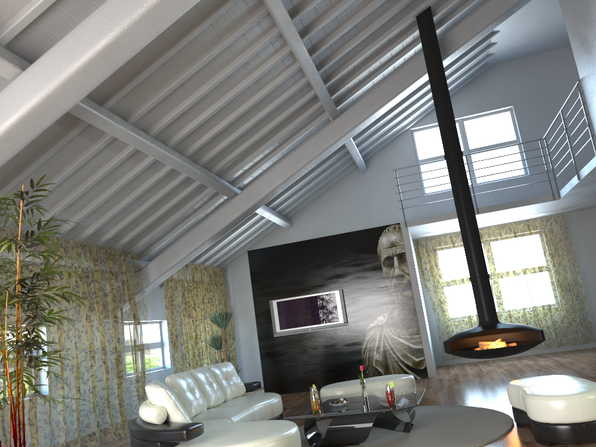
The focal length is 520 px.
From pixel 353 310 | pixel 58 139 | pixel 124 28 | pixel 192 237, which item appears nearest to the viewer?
pixel 124 28

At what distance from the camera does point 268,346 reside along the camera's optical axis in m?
9.18

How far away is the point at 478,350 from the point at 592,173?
2.83m

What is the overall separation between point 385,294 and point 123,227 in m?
4.39

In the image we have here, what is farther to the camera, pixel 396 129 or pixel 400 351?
pixel 396 129

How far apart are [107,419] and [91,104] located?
7.59 m

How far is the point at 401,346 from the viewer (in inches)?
338

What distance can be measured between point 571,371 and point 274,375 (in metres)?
4.66

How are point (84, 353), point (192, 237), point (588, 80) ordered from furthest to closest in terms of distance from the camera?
point (84, 353) → point (192, 237) → point (588, 80)

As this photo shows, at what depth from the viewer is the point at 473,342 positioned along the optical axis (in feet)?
22.2

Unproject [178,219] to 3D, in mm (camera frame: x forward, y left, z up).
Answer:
(8242, 1910, 70)

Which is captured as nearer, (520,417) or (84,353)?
(520,417)

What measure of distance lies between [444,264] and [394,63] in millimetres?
7875

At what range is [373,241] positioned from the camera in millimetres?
8993

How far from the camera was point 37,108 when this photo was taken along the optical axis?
153 inches

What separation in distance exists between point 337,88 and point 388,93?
0.76m

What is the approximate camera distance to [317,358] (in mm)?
8922

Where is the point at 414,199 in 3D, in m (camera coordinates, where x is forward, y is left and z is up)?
(10.60, -2.38, 0.48)

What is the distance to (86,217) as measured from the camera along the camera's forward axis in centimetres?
664

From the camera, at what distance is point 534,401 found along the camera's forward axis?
373cm

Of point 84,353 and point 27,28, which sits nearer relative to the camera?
point 27,28

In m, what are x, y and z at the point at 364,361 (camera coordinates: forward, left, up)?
(8.71, -1.12, -2.32)

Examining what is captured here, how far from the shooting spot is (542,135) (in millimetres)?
10139
